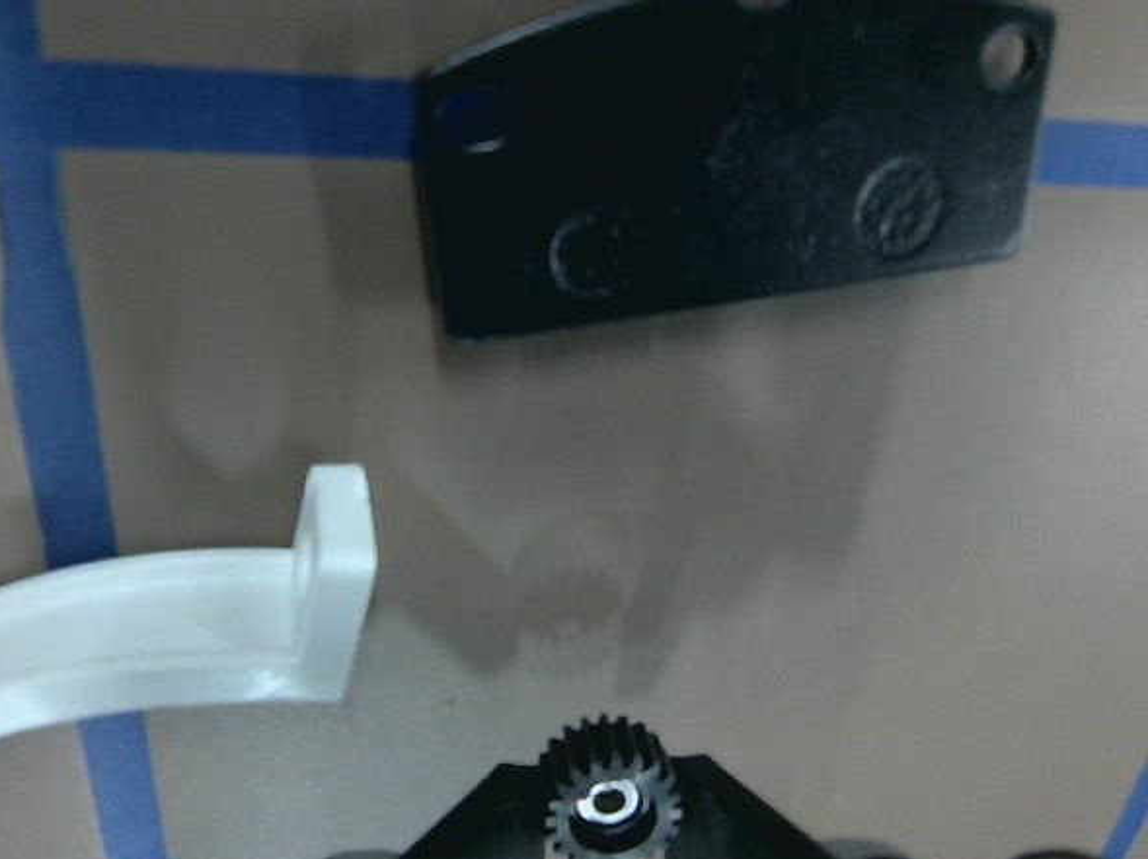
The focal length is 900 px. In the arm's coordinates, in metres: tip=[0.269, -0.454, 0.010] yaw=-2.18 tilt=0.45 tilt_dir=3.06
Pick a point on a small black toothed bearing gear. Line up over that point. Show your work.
Small black toothed bearing gear: at (612, 811)
Spot straight below the gripper: (572, 727)
Offset right in the picture: about -0.003 m
Offset up in the picture: about 0.011 m, after correcting for the viewing angle (in raw pixels, the point is below the landing spot)
Picture right, in the arm's axes = (cos(yaw), sin(yaw)) = (cos(-2.18), sin(-2.18)) = (-0.572, -0.820)
Picture up, in the arm's axes = (-sin(yaw), cos(yaw)) = (0.820, -0.572)
Move = offset right * picture right + offset up * picture up = -0.003 * (-0.572, -0.820) + 0.011 * (0.820, -0.572) = (0.011, -0.004) m
New position = tip + move = (0.269, -0.454) + (0.011, -0.004) = (0.280, -0.458) m
Length of the move = sqrt(0.011^2 + (-0.004)^2) = 0.012 m
Lined up to begin with (within 0.02 m)? 0.012 < 0.02, so yes
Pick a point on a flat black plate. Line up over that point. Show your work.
Flat black plate: at (729, 164)
Spot straight below the gripper: (572, 727)
Offset right in the picture: about 0.017 m
Offset up in the picture: about 0.105 m
Picture right, in the arm's axes = (cos(yaw), sin(yaw)) = (cos(-2.18), sin(-2.18)) = (-0.572, -0.820)
Picture up, in the arm's axes = (-sin(yaw), cos(yaw)) = (0.820, -0.572)
Move = offset right * picture right + offset up * picture up = 0.017 * (-0.572, -0.820) + 0.105 * (0.820, -0.572) = (0.076, -0.074) m
New position = tip + move = (0.269, -0.454) + (0.076, -0.074) = (0.345, -0.528) m
Length of the move = sqrt(0.076^2 + (-0.074)^2) = 0.106 m
Lined up to begin with (within 0.02 m)? 0.106 >= 0.02, so no
